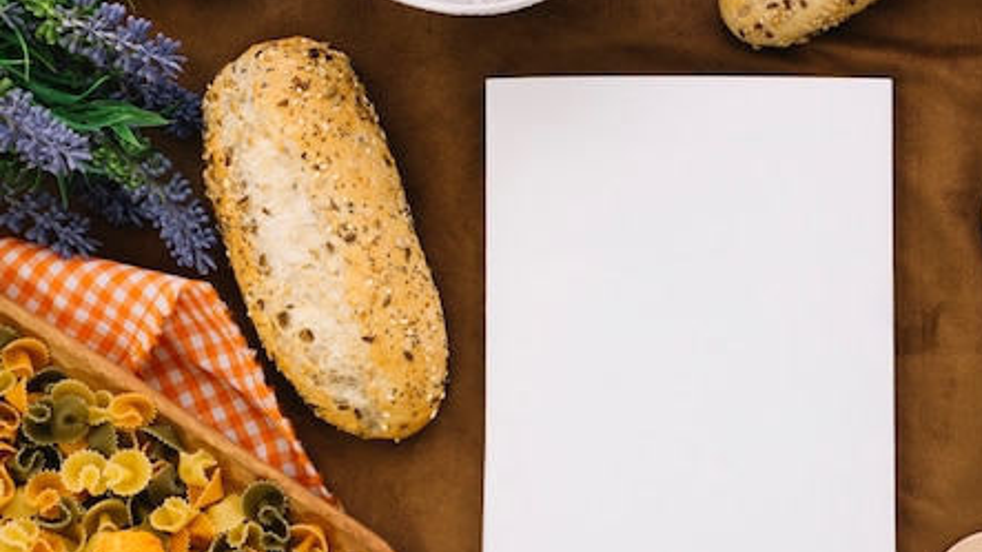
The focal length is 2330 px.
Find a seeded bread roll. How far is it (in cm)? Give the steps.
Pixel: (324, 238)
Edge pixels: (258, 47), (395, 437)
Span in the image = √((395 - 258)² + (437 - 47)²) = 413 px
True span ≈ 15.0 cm
Distance = focal length · true span / span in the image = 2330 · 15.0 / 413 = 84.6 cm
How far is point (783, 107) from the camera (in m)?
0.88
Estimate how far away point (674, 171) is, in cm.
87.5
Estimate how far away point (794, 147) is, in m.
0.88
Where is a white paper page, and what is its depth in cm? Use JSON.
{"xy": [688, 371], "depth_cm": 87.6}
